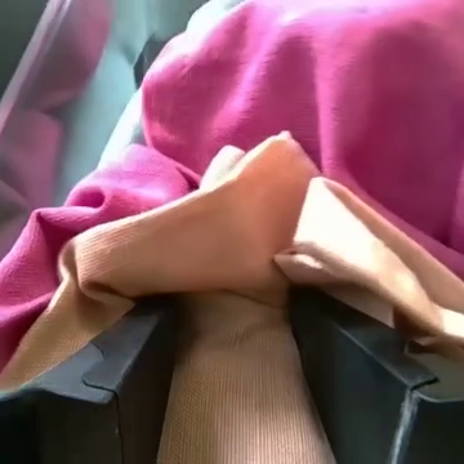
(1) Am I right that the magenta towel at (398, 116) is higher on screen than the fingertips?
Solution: yes
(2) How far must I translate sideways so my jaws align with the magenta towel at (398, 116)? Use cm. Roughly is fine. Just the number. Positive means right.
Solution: 4
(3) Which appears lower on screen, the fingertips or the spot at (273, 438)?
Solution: the spot at (273, 438)
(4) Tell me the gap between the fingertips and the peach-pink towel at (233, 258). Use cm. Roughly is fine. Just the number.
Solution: 2
